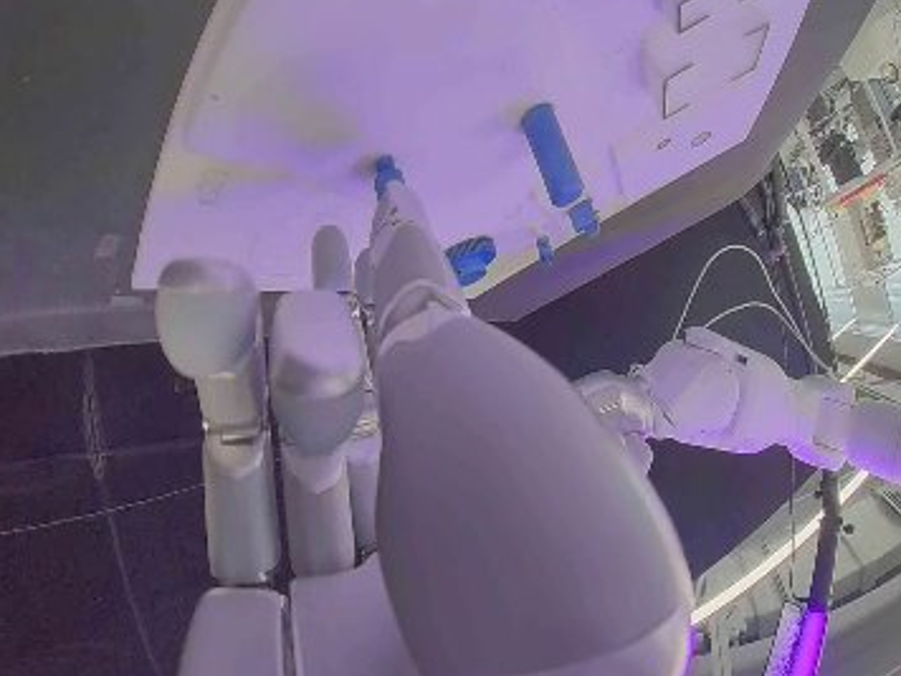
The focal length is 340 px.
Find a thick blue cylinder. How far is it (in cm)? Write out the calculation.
Pixel: (540, 125)
Edge pixels: (532, 107), (571, 200)
Size in the image = √((571 - 532)² + (200 - 107)²) = 101 px
True size ≈ 4.1 cm
Depth = focal length × true size / size in the image = 340 × 4.1 / 101 = 13.8 cm
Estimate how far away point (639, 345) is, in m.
0.793
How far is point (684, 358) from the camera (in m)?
0.343
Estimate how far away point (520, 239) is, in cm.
33.8
